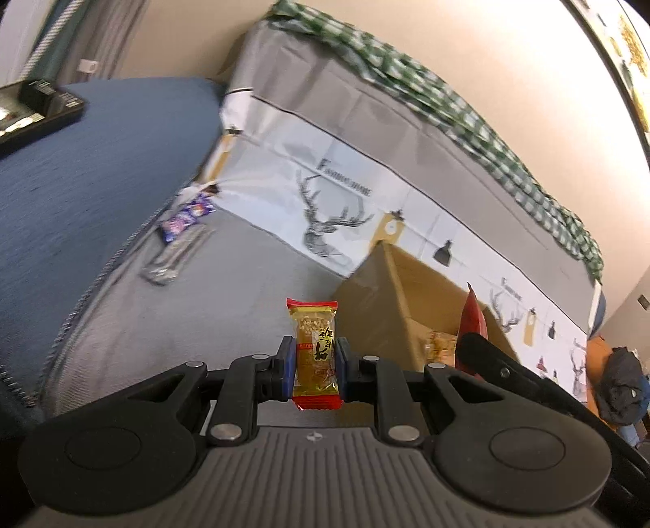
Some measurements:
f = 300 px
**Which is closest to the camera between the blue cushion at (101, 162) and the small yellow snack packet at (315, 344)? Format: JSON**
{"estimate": "small yellow snack packet"}

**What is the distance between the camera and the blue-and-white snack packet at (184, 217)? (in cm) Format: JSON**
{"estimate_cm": 40.0}

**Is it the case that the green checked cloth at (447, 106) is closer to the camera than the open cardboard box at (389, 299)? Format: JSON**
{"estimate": false}

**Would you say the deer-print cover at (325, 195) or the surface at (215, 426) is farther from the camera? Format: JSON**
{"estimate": "deer-print cover at (325, 195)"}

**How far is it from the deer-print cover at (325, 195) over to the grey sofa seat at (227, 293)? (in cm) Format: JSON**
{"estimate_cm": 36.3}

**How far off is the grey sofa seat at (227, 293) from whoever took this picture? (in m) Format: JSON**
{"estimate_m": 0.371}

